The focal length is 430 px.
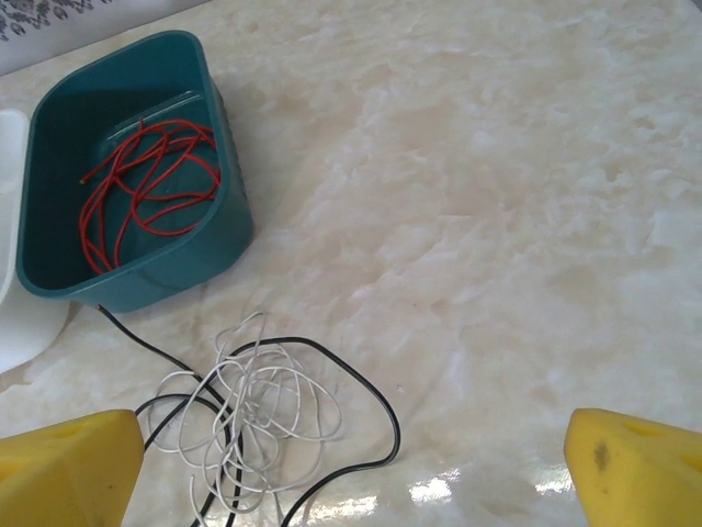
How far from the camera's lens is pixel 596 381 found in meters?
0.235

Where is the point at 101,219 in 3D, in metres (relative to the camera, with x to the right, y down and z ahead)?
(-0.218, -0.043, 0.374)

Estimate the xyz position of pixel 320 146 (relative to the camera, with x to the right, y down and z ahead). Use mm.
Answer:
(-26, -103, 364)

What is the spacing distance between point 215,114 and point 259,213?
80 millimetres

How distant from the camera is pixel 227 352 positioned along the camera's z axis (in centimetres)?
30.0

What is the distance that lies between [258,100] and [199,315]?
21.7 cm

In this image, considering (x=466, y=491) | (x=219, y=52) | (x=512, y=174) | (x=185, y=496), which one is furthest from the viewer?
(x=219, y=52)

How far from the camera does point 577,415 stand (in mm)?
91

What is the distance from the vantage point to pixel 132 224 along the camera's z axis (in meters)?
0.369

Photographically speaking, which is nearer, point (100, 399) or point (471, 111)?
point (100, 399)

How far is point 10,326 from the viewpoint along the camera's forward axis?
0.295 meters

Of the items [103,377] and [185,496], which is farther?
[103,377]

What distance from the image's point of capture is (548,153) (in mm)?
307

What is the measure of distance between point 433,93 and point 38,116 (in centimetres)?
34.3

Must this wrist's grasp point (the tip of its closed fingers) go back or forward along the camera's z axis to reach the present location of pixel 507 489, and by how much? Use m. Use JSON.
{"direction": "forward", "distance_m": 0.130}

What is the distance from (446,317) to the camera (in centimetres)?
27.2

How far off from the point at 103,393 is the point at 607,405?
0.327m

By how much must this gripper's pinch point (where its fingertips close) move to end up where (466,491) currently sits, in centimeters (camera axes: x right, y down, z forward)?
(6.1, 8.3, 13.4)

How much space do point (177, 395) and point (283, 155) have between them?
0.208 metres

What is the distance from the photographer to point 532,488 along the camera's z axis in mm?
221

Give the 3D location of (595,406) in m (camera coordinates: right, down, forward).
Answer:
(0.134, 0.076, 0.235)

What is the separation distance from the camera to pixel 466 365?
25.7cm

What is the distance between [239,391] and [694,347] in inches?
10.53

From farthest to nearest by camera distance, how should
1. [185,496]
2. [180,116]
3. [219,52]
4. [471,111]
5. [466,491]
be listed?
[219,52], [180,116], [471,111], [185,496], [466,491]

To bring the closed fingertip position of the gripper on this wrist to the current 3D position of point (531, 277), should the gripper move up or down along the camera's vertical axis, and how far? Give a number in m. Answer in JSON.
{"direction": "up", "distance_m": 0.030}

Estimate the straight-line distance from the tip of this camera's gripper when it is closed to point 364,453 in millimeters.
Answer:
171

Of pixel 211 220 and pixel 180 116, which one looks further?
pixel 180 116
